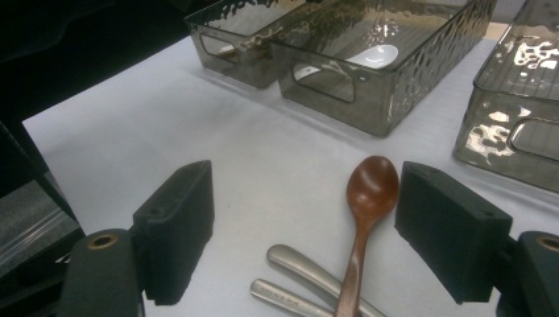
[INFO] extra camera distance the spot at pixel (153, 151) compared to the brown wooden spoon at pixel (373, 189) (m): 0.116
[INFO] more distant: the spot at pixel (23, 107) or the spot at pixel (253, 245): spot at pixel (23, 107)
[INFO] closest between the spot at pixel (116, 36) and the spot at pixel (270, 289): spot at pixel (270, 289)
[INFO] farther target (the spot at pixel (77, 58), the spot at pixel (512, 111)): spot at pixel (77, 58)
